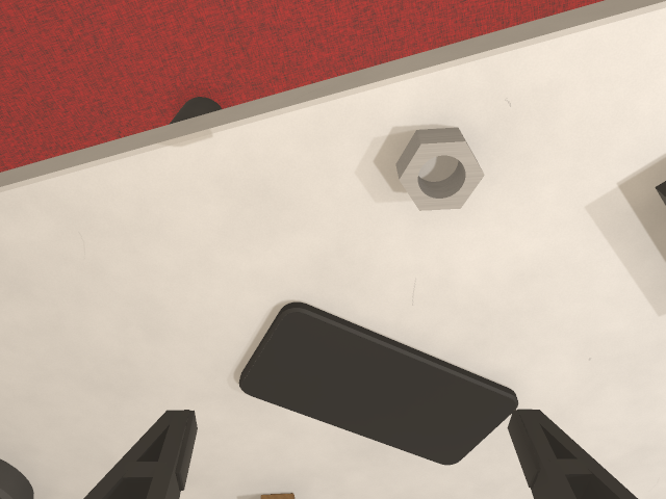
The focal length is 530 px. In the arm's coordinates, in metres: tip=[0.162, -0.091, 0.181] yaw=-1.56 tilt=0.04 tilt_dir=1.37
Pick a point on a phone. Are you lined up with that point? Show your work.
Phone: at (374, 386)
Spot straight below the gripper: (348, 150)
Offset right in the image ≈ 0.022 m
Offset up in the image ≈ -0.145 m
Image right, in the arm's axes = (cos(yaw), sin(yaw)) = (cos(-1.56), sin(-1.56)) = (0.011, -1.000)
Image up, in the arm's axes = (-sin(yaw), cos(yaw)) = (1.000, 0.011)
Move = offset right × image right + offset up × image up = 0.022 × (0.011, -1.000) + (-0.145) × (1.000, 0.011) = (-0.145, -0.024) m
Target = tip + move = (0.162, -0.091) + (-0.145, -0.024) = (0.017, -0.115) m
Distance to move = √((-0.145)² + (-0.024)²) = 0.147 m
Lined up (within 0.02 m)? 0.147 ≥ 0.02, so no
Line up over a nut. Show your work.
Nut: at (444, 188)
Spot straight below the gripper: (348, 150)
Offset right in the image ≈ 0.045 m
Offset up in the image ≈ -0.013 m
Image right, in the arm's axes = (cos(yaw), sin(yaw)) = (cos(-1.56), sin(-1.56)) = (0.011, -1.000)
Image up, in the arm's axes = (-sin(yaw), cos(yaw)) = (1.000, 0.011)
Move = offset right × image right + offset up × image up = 0.045 × (0.011, -1.000) + (-0.013) × (1.000, 0.011) = (-0.013, -0.045) m
Target = tip + move = (0.162, -0.091) + (-0.013, -0.045) = (0.149, -0.136) m
Distance to move = √((-0.013)² + (-0.045)²) = 0.047 m
Already lined up (within 0.02 m)? 0.047 ≥ 0.02, so no
